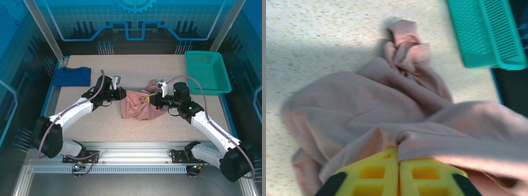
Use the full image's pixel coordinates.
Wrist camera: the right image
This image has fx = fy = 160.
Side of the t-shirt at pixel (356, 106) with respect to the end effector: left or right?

Left

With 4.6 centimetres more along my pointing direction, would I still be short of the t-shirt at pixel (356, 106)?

Yes

